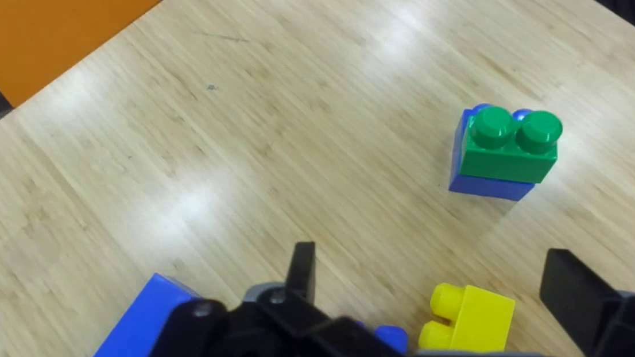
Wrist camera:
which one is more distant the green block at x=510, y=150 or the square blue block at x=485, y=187 That's the square blue block.
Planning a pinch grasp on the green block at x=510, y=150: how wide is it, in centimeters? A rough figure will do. About 6cm.
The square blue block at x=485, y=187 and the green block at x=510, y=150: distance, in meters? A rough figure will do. I get 0.06m.
